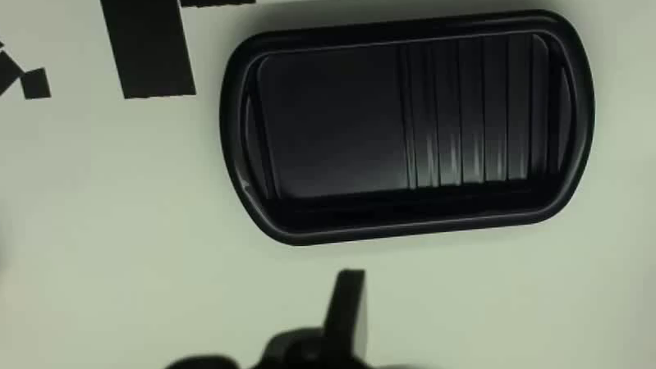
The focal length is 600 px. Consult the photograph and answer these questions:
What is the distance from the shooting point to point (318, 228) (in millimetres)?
451

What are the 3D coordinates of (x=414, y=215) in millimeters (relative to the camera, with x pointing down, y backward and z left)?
(23, -448, -65)

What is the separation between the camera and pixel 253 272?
19.48 inches

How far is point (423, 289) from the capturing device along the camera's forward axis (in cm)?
49.2

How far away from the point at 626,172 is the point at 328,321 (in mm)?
394

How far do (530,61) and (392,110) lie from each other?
0.10m

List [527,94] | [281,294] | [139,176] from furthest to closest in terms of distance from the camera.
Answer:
[281,294] → [139,176] → [527,94]

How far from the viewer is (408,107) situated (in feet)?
1.43

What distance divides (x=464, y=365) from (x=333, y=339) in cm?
43.4

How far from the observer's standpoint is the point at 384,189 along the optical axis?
0.46m

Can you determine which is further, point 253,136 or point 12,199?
point 12,199

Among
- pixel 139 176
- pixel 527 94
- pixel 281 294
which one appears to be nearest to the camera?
pixel 527 94

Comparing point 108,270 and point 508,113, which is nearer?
point 508,113

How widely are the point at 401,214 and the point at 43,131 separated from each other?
26.2cm

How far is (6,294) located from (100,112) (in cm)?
17.7

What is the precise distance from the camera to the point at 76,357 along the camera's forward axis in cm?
53.3

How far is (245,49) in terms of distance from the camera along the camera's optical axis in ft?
1.33

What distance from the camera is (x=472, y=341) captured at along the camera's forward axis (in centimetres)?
50.8

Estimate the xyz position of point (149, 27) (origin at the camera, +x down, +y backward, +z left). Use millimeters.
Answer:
(-105, -433, 118)

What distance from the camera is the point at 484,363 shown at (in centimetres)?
51.6

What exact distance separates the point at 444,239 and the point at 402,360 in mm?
122

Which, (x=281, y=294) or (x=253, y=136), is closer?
(x=253, y=136)

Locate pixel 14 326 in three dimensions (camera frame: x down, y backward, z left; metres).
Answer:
(0.117, -0.524, 0.252)
